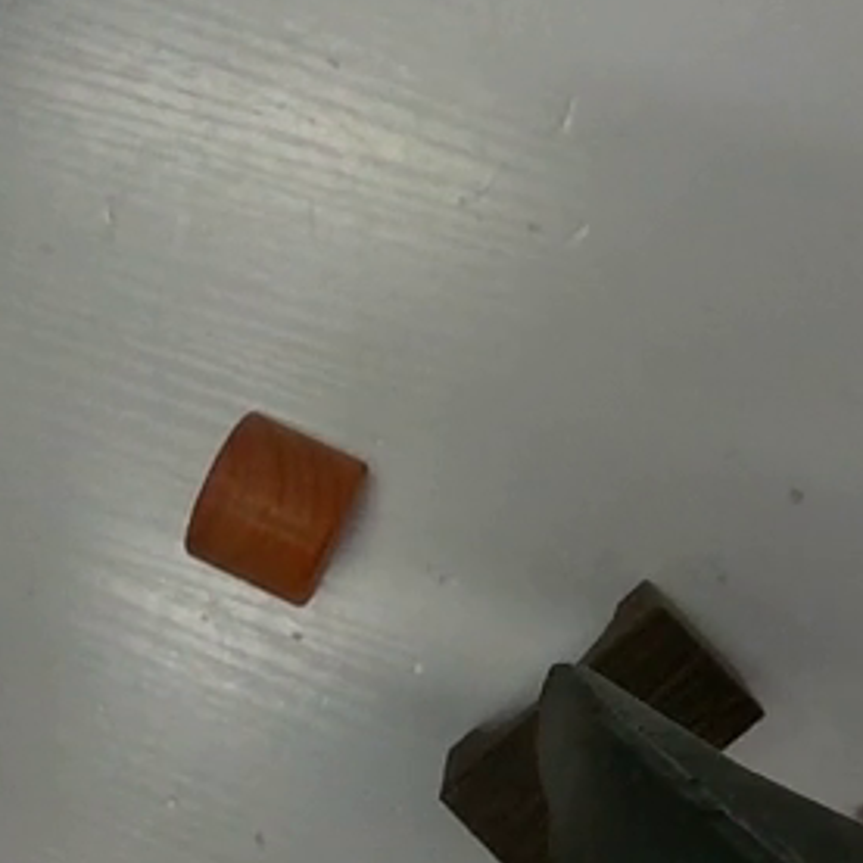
In the image, which direction should the dark brown block seen at [652, 655] be nudged to increase its distance from the small reddish rounded block seen at [278, 500], left or right?
Answer: right
If a cover slid in from the right edge of the image, would the dark brown block seen at [652, 655] be hidden before or after the small reddish rounded block seen at [278, 500]?
Answer: before
Plotting raw top-origin pixel (x, y) centers on a standard y-up chart, which point sits nearer the chart's bottom, the small reddish rounded block seen at [278, 500] or the dark brown block seen at [652, 655]?
Answer: the small reddish rounded block
